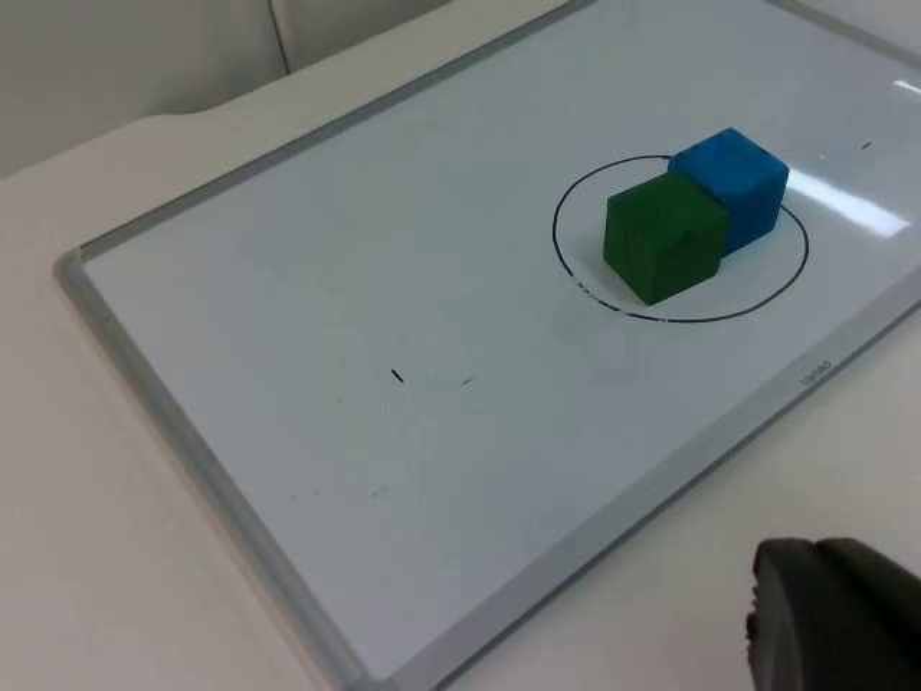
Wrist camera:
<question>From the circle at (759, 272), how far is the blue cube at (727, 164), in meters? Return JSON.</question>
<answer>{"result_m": 0.068}</answer>
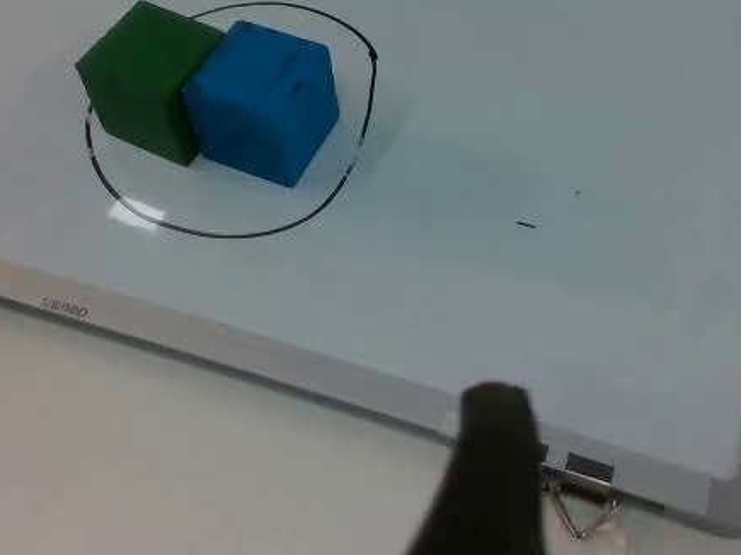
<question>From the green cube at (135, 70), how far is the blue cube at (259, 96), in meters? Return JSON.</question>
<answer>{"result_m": 0.062}</answer>
